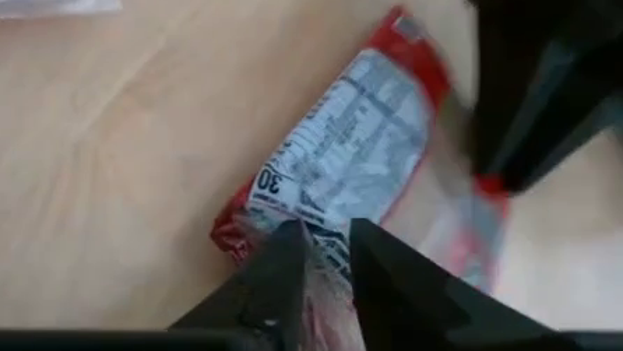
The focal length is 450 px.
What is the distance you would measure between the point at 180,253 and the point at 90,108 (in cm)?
4.4

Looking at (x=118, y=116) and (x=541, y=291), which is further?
(x=541, y=291)

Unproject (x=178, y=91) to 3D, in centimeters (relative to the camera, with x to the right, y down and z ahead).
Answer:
(-3.9, -2.4, 12.8)

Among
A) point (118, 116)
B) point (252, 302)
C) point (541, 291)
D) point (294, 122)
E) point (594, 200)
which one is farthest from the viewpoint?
point (594, 200)

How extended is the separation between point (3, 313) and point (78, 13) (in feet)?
0.249

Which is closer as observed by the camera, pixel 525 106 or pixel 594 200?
pixel 525 106

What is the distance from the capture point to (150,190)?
0.375 ft

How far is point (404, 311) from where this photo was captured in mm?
73

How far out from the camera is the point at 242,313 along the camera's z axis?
0.062 metres

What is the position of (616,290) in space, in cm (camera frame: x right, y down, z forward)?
(18.9, 7.1, 29.4)

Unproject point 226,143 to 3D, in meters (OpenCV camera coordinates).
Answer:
(-0.026, -0.010, 0.134)

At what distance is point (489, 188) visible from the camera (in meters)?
0.206

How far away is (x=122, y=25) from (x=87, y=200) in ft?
0.171

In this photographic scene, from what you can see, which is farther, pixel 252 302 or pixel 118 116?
pixel 118 116

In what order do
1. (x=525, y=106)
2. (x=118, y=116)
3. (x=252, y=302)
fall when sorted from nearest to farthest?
(x=252, y=302)
(x=118, y=116)
(x=525, y=106)

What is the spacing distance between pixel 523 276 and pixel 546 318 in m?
0.023

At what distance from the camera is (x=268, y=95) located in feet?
0.497

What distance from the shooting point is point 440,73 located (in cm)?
20.8

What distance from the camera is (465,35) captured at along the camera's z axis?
273 mm

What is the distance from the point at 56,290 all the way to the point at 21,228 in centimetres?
1.5

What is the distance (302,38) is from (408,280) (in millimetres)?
121

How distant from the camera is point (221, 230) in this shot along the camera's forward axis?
11.8 cm

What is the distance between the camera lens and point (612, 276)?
29.9 centimetres
